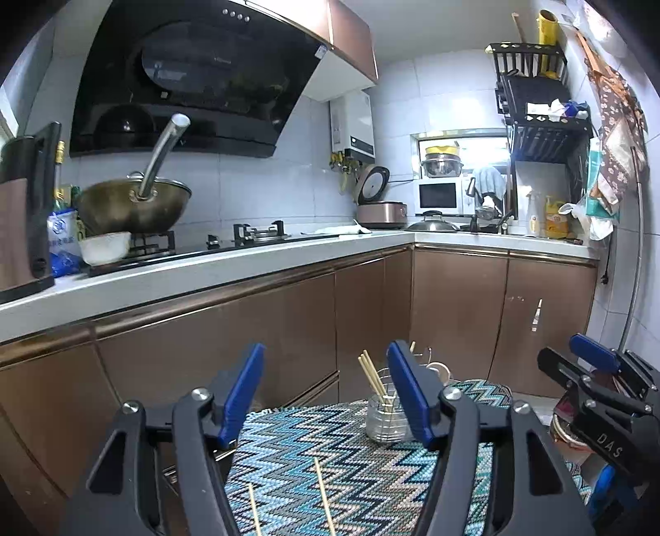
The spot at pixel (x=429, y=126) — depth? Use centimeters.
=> Estimated at 141.6cm.
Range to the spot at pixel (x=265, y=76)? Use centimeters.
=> It's about 68.8cm away.
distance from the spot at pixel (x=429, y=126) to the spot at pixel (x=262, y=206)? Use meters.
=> approx 1.262m
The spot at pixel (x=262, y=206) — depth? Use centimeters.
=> Approximately 113.0cm.
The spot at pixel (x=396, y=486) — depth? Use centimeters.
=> Maybe 28.8cm.
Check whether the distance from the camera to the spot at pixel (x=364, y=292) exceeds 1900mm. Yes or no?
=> no
